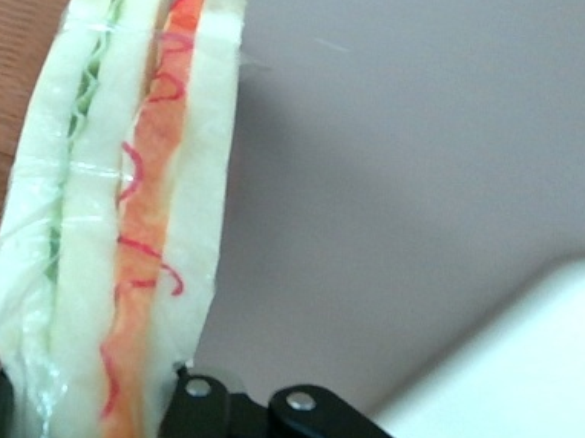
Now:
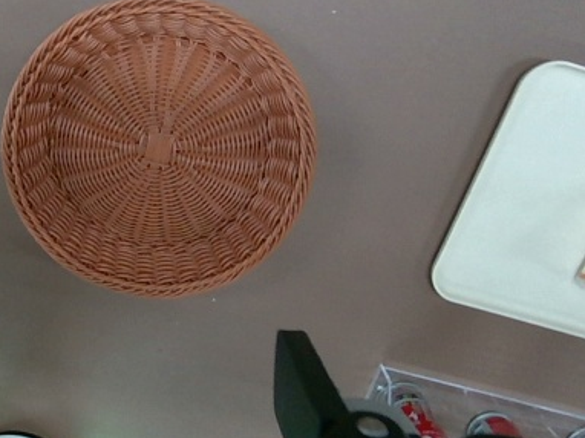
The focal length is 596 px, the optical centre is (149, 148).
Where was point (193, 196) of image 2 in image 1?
hidden
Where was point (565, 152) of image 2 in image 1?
out of view
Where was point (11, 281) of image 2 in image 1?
out of view
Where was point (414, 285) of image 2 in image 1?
out of view
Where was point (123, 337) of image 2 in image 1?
out of view
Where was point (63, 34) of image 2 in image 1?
out of view
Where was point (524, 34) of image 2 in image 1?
out of view
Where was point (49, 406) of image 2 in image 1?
out of view
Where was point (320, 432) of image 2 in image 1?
on the gripper
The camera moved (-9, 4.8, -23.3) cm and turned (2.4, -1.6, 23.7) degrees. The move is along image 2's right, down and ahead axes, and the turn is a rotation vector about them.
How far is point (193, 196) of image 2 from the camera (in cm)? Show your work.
In image 1: hidden, so can't triangulate
Depth by eye ≈ 60.8 cm
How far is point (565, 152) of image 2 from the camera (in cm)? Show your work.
In image 1: out of view, so can't triangulate
Depth by eye ≈ 58.3 cm
